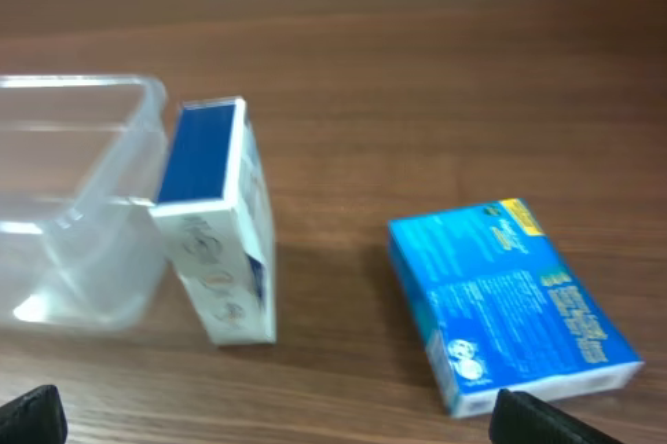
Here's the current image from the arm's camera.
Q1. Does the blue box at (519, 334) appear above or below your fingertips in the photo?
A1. above

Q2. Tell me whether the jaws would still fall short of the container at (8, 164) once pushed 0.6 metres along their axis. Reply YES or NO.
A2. NO

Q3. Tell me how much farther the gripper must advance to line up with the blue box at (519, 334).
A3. 10.0 centimetres

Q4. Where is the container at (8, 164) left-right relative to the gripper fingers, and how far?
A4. left 22.0 centimetres

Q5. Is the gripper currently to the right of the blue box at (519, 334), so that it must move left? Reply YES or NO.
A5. NO

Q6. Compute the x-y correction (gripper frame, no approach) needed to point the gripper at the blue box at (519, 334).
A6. right 10.6 centimetres, down 5.2 centimetres

